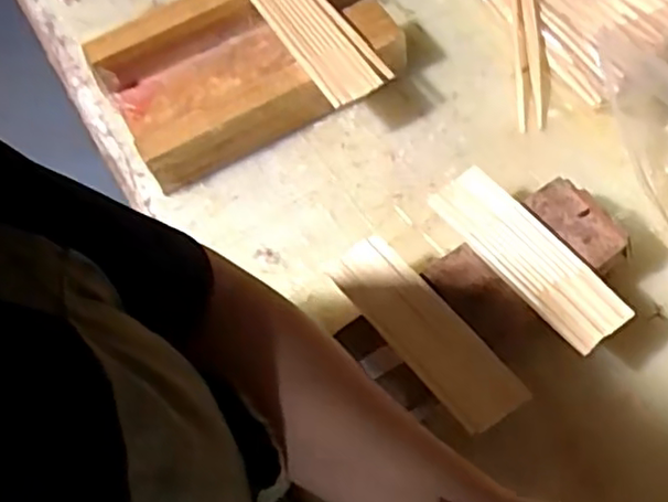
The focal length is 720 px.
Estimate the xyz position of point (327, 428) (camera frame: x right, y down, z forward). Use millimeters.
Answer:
(-3, 97, 404)

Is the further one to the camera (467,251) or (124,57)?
(124,57)

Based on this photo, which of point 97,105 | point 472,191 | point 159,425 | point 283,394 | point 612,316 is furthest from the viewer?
point 97,105

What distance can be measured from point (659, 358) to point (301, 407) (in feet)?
1.103

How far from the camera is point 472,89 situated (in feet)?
2.361

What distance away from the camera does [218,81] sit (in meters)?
0.750

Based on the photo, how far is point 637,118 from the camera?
2.226 ft

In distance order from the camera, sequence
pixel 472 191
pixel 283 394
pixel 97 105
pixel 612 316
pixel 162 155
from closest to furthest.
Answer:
pixel 283 394 → pixel 612 316 → pixel 472 191 → pixel 162 155 → pixel 97 105

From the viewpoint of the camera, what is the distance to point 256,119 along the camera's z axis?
2.221 ft

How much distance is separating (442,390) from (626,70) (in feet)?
1.213

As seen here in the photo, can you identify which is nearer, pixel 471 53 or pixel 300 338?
pixel 300 338

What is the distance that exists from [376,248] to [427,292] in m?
0.060

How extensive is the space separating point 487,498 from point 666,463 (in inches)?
9.06

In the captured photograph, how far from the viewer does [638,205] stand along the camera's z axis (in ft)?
2.116

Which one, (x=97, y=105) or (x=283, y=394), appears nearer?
(x=283, y=394)

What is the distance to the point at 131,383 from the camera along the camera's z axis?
0.887 ft

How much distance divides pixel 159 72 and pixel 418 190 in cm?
30.0

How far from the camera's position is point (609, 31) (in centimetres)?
67.0

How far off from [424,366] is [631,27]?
0.384m

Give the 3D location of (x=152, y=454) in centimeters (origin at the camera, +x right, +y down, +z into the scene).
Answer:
(-6.4, 7.2, 26.4)

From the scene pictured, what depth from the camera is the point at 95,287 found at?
297 millimetres

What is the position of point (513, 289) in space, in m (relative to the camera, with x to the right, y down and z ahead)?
(0.141, 0.030, 0.566)

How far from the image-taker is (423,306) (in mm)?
552
